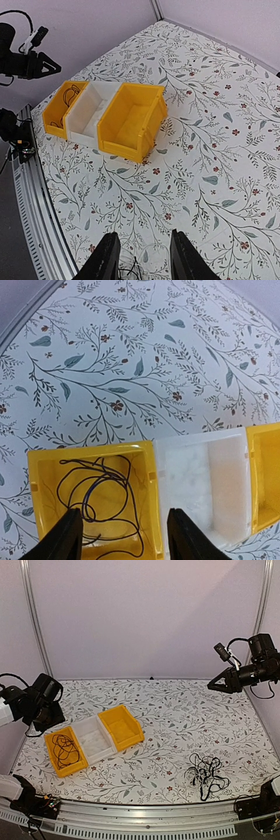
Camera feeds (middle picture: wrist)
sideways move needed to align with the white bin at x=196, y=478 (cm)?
Close to 10.4 cm to the right.
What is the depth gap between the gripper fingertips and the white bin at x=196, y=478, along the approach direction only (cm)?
Looks like 14.1 cm.
